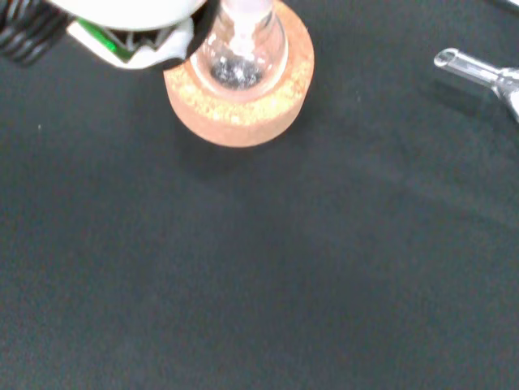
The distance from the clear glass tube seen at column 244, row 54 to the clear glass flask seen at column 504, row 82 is 15 cm.
